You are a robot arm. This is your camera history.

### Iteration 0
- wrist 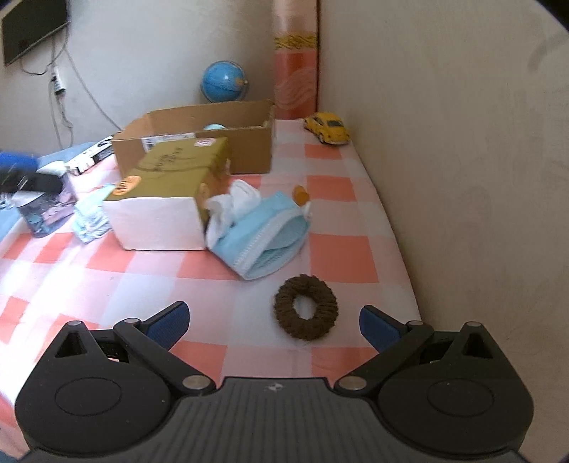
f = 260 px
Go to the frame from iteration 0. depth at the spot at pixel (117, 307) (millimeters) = 187
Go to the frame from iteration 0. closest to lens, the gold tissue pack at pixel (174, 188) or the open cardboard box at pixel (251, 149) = gold tissue pack

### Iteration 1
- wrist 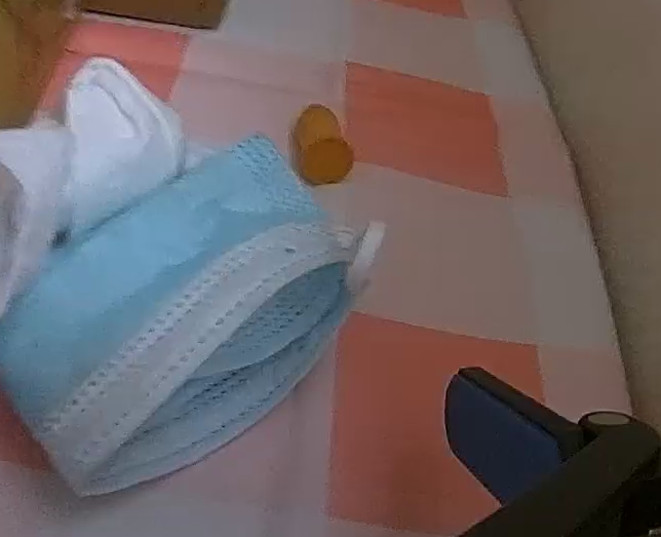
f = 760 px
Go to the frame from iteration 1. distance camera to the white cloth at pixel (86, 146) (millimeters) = 159
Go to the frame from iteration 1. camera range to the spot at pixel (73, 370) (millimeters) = 138
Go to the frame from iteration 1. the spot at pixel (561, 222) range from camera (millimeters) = 240
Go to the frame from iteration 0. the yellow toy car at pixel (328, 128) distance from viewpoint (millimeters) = 393
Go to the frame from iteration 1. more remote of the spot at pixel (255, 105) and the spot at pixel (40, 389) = spot at pixel (255, 105)
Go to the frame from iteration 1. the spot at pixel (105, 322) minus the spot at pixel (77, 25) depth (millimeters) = -98
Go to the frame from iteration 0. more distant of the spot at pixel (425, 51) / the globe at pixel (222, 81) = globe at pixel (222, 81)
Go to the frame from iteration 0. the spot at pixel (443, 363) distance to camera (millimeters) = 57
